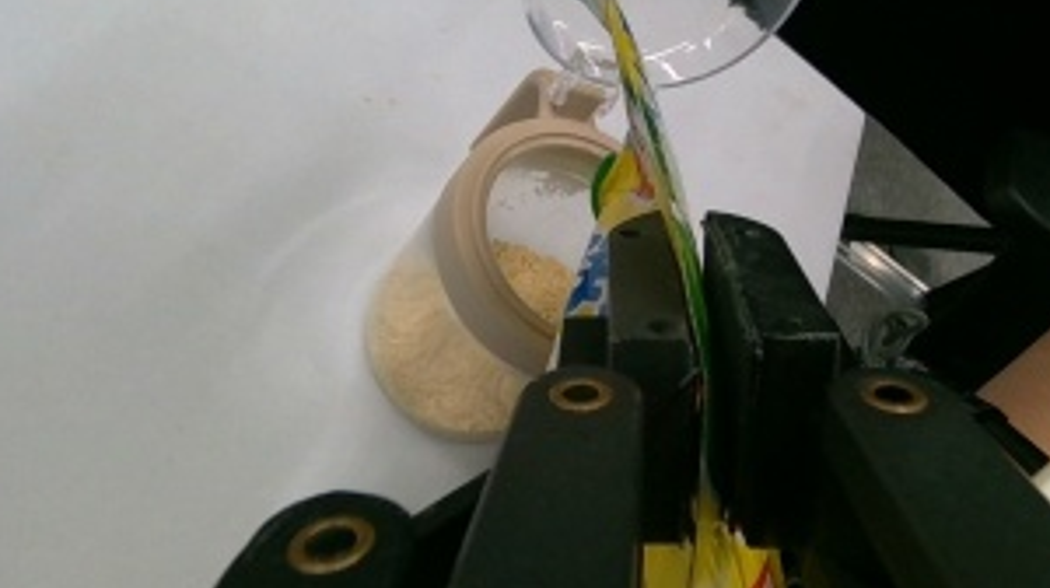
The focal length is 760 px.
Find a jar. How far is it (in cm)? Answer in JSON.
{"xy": [474, 285], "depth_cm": 19.8}
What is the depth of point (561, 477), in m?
0.062
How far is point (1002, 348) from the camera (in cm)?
48.2
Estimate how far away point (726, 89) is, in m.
0.433
